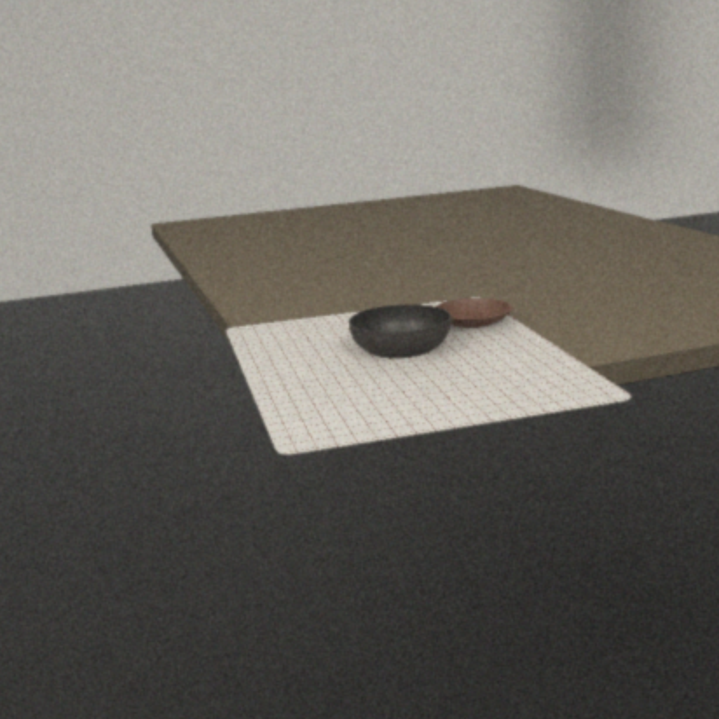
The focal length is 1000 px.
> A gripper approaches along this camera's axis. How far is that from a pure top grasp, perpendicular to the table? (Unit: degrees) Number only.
72
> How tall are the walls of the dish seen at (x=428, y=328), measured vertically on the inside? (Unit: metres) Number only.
0.029
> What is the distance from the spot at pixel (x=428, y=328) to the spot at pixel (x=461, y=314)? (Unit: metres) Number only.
0.165
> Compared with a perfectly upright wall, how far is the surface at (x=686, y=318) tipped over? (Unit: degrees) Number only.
90
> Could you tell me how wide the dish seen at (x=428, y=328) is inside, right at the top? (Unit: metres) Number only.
0.110
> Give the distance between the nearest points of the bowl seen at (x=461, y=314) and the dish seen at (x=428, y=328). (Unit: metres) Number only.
0.019
